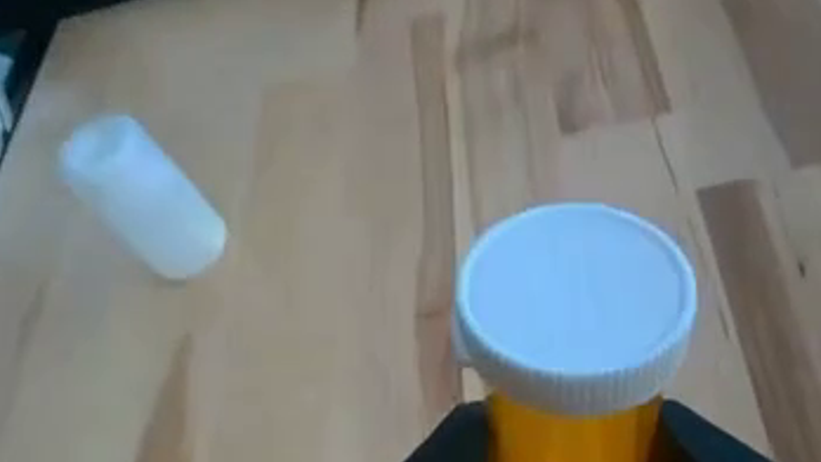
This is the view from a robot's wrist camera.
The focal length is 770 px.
Q: In a 1x2 grid whose cells are indexed by increasing x, which cell contains the white bottle @ (123, 175), column 0 or column 1?
A: column 0
Q: If a loop walks image rows from top to bottom, which of the orange medicine bottle @ (574, 279) or the white bottle @ (123, 175) does it hit first?
A: the white bottle
Q: If the white bottle @ (123, 175) and the orange medicine bottle @ (574, 279) were towed in a line straight toward the camera, would the orange medicine bottle @ (574, 279) be in front?
A: yes
Q: Suppose the white bottle @ (123, 175) is dragged straight away from the orange medicine bottle @ (574, 279). Which way does it move in the camera's view, right or left?
A: left
Q: If a loop walks image rows from top to bottom, which of the orange medicine bottle @ (574, 279) or the white bottle @ (123, 175) does it hit last?
A: the orange medicine bottle
